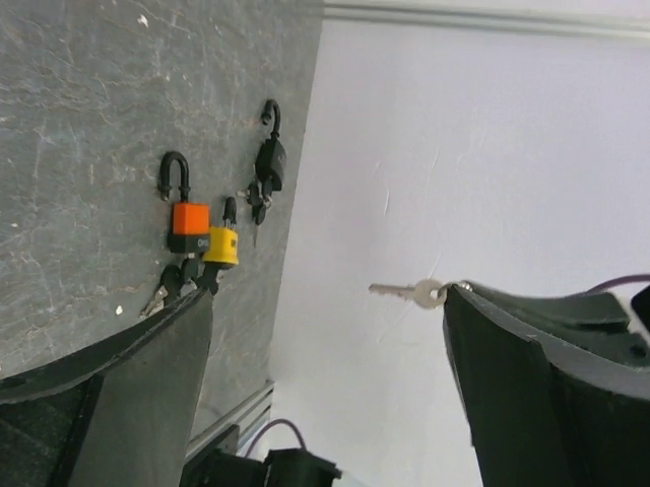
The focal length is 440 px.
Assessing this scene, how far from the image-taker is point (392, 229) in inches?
31.92

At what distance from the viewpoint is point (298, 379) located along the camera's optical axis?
0.813 meters

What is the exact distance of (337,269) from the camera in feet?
2.684

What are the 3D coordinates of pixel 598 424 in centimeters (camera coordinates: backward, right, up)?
(-6.4, 4.1, -2.7)

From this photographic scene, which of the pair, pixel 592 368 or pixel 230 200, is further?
pixel 230 200

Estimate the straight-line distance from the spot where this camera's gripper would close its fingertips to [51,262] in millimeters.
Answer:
187

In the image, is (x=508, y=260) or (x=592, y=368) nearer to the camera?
(x=592, y=368)

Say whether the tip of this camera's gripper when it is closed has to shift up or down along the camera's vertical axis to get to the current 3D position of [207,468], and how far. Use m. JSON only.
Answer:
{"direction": "down", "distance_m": 0.240}

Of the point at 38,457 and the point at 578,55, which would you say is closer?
the point at 38,457

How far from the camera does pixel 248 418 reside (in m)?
0.681

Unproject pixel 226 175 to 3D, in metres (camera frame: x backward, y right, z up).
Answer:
(-0.480, -0.106, 0.074)

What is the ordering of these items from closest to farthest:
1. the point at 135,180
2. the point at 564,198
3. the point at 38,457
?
the point at 38,457 → the point at 135,180 → the point at 564,198

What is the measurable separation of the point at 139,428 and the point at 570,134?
872mm

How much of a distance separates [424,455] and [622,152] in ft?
2.111

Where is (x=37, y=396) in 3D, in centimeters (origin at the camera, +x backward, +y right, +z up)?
(-6.6, -4.3, -2.3)

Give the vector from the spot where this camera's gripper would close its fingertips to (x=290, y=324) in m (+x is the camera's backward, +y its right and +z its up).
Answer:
(-0.672, -0.065, -0.131)

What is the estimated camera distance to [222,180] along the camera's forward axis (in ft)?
1.540

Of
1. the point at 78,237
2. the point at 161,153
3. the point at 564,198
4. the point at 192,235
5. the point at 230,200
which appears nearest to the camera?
the point at 78,237

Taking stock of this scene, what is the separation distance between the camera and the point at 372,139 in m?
0.830

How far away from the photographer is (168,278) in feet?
1.229

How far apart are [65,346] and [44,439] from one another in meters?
0.242

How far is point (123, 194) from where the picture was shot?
1.009ft

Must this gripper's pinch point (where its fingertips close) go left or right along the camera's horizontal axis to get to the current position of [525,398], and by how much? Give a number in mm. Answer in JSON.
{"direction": "right", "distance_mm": 39}

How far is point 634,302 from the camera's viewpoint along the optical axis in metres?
0.264

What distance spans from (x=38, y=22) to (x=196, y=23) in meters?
0.172

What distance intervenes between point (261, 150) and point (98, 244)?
0.317 metres

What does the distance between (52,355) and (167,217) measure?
0.142 m
